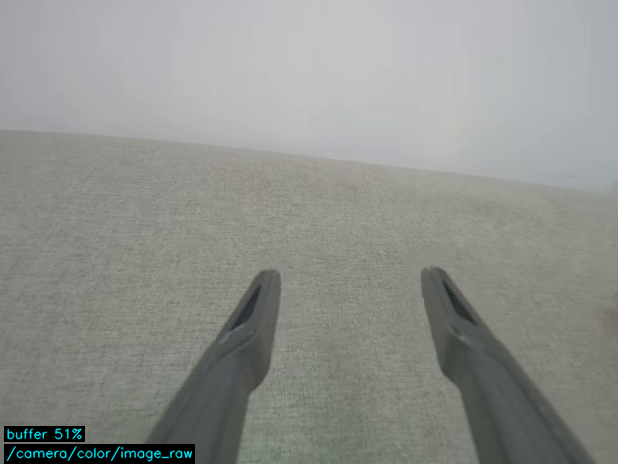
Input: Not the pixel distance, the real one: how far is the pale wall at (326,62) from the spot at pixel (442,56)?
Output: approximately 6.4 in
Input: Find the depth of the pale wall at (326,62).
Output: approximately 18.4 in
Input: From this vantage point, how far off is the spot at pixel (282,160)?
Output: approximately 13.8 in
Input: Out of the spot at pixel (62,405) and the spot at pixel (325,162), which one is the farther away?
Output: the spot at pixel (325,162)
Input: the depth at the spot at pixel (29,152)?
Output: approximately 12.3 in
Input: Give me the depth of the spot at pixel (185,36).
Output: approximately 17.3 in
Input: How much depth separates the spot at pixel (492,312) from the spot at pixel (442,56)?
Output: approximately 10.5 in
